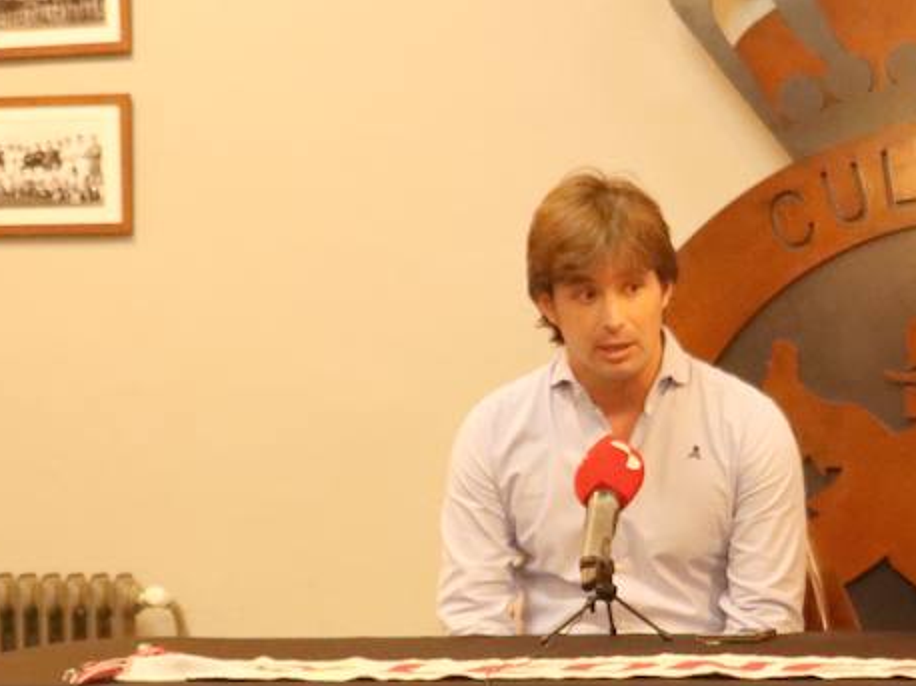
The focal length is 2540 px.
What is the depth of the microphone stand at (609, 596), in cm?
272.5
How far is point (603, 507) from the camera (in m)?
2.83
